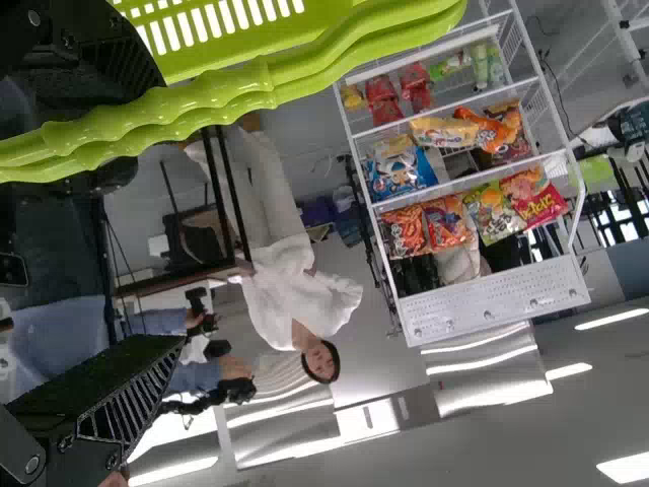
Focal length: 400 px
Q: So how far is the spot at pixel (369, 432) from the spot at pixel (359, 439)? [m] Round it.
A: 0.11 m
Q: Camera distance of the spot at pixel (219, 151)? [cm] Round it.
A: 236 cm
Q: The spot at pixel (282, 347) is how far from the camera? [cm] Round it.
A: 226 cm
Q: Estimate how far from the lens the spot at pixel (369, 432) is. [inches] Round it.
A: 141 in
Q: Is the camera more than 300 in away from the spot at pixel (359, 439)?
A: No
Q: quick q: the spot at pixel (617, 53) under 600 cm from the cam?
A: Yes
